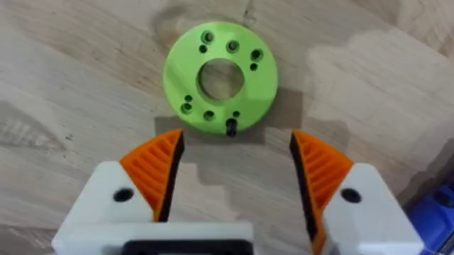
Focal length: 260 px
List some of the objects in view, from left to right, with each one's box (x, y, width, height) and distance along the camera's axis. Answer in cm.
- green ring: [163, 22, 114, 112]; 19.7 cm
- blue plastic object: [407, 183, 47, 72]; 23.9 cm

